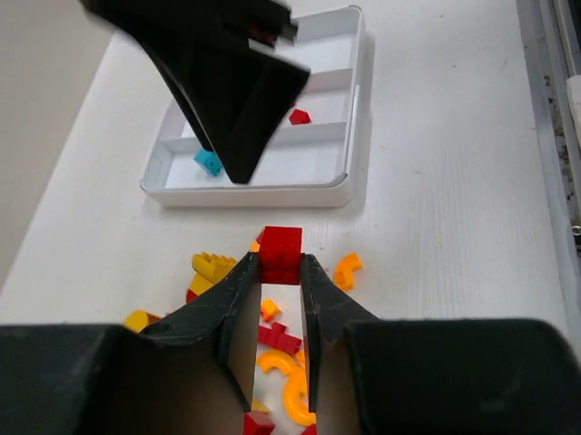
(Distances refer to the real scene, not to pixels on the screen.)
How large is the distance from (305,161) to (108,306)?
0.997 feet

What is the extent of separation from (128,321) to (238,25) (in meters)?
0.32

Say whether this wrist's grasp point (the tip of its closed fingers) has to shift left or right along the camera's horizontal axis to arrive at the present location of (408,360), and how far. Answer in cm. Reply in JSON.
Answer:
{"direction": "right", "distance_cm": 1.6}

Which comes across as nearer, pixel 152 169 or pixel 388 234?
pixel 388 234

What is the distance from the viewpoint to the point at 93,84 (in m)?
0.66

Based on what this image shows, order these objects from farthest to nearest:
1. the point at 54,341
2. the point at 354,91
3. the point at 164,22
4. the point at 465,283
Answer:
the point at 354,91
the point at 465,283
the point at 164,22
the point at 54,341

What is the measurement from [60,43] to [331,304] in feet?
2.40

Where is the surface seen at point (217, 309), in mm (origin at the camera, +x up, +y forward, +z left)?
(-21, 87, 19)

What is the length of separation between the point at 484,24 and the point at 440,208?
0.826ft

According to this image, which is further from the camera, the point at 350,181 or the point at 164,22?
the point at 350,181

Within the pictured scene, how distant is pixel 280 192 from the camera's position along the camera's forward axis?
38.0cm

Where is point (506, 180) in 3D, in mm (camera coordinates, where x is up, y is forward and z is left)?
(41, 346, -209)

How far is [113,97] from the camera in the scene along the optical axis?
618 mm

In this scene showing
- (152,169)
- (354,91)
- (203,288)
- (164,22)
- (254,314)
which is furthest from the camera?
(152,169)

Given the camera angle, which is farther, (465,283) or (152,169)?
(152,169)

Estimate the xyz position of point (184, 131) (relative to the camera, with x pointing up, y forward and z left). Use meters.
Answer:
(0.133, 0.518, 0.158)

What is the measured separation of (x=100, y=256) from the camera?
1.572 feet

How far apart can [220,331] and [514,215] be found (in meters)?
0.34

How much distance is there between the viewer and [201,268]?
35.2cm

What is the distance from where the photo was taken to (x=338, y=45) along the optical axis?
48.5cm

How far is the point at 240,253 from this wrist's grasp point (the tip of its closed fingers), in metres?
0.27

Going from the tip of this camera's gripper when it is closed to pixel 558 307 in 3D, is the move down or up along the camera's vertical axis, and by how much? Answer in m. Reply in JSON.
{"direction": "down", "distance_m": 0.055}

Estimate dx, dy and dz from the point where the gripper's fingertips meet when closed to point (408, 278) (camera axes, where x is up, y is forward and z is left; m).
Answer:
(-0.038, 0.190, -0.116)

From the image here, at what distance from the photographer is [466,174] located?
36.1 cm

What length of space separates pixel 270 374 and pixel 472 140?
0.32 metres

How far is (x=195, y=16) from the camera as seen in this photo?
0.462 ft

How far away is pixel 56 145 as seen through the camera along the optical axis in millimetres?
595
